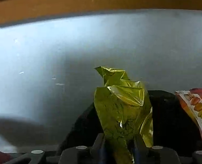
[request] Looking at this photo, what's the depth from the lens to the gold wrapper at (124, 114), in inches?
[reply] Approximately 5.5 inches.
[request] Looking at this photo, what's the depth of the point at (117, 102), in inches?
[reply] Approximately 5.5 inches.
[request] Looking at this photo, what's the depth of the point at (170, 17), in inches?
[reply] Approximately 10.2 inches.
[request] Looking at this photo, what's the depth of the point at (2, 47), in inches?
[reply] Approximately 10.9 inches.
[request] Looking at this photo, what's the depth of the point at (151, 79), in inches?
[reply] Approximately 15.1 inches.
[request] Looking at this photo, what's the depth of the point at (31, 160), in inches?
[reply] Approximately 3.4 inches.
